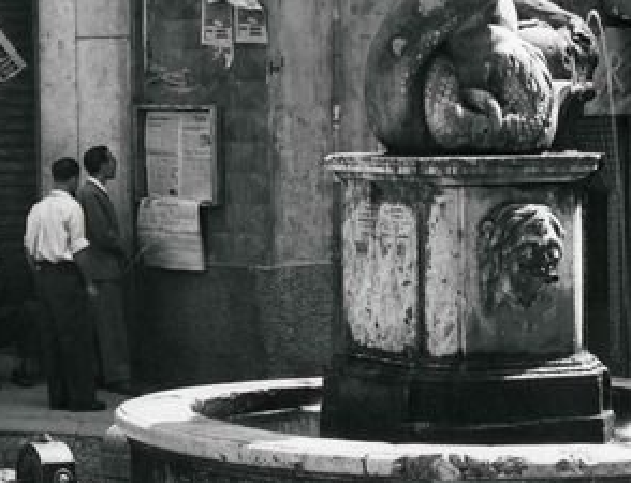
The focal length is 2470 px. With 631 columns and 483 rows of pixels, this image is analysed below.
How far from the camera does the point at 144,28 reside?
20.1 m

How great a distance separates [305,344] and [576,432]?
8537mm

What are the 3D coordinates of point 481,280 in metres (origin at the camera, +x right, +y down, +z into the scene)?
(0.70, 0.16, 10.47)

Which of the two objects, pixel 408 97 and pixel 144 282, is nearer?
pixel 408 97

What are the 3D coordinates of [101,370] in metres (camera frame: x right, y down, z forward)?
(-1.69, 1.02, 19.52)

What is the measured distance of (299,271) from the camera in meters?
19.2

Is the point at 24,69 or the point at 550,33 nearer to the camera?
the point at 550,33

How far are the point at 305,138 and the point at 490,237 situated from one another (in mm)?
8831

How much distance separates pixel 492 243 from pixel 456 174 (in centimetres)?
33

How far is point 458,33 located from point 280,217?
27.6 ft

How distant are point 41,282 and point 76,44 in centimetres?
261

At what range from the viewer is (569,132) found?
20.7 meters

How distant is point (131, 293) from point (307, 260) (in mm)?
1638

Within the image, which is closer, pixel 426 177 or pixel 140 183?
pixel 426 177

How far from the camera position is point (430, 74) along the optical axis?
422 inches

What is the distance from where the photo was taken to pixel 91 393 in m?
18.5

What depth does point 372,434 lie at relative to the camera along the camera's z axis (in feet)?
35.1

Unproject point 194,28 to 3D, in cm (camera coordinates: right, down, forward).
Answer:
(-96, -169, 1963)

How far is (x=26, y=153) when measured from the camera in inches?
804

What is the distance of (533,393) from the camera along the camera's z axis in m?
10.5

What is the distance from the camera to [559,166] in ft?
34.6
